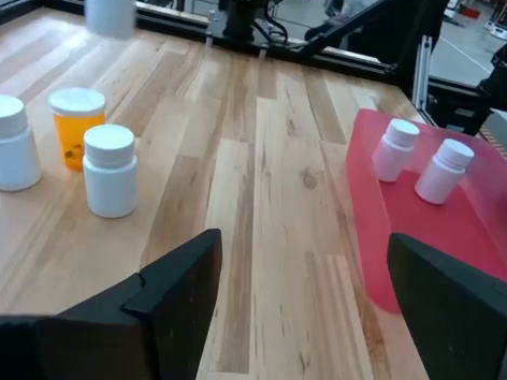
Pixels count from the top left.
Q1. If I flick the bottle at (2, 136) sideways toward whichever left-or-right border of the image is closest, does it go right or left?
A1. left

Q2. If only the bottle at (2, 136) can be moved, which way, left or right, should it go in the camera image to line up with the gripper?
A2. right

Q3. Of the two upright gridlines in a rule-of-thirds overlay, which one, right or left, is more distant from the wide white cap at (76, 101)?
A3. right

